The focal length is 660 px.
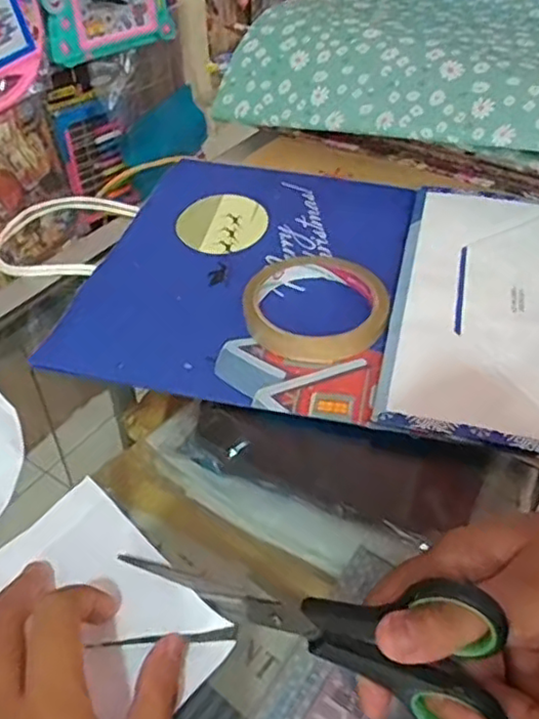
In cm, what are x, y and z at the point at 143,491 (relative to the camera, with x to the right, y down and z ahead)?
(-10.4, 10.7, 56.8)

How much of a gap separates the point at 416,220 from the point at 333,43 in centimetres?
20.8

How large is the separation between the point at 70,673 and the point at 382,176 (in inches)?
17.57

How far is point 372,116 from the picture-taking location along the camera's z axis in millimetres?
526

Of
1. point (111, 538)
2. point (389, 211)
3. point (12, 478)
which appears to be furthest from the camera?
point (389, 211)

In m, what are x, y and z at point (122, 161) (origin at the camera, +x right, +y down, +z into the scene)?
(-0.323, -0.442, 1.440)

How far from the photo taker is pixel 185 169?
557 mm

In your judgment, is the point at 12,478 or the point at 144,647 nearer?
the point at 144,647

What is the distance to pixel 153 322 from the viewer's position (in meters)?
0.424

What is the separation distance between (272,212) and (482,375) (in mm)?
217

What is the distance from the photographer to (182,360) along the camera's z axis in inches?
15.71

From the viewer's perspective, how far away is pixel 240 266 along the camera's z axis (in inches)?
18.25

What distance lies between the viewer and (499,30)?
0.583 m

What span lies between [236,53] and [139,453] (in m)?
0.385

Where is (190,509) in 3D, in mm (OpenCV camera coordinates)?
(-64, 121, 557)

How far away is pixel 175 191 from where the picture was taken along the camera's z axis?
53.1cm

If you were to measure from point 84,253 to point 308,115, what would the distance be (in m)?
0.224

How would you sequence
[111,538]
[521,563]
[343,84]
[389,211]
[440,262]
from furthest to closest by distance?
[343,84]
[389,211]
[440,262]
[111,538]
[521,563]

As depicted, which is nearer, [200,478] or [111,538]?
[111,538]

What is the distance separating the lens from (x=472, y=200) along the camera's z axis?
1.646ft

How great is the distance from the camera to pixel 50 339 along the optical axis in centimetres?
41.7

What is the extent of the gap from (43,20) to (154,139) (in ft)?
1.252

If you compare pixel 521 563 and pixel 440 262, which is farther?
pixel 440 262
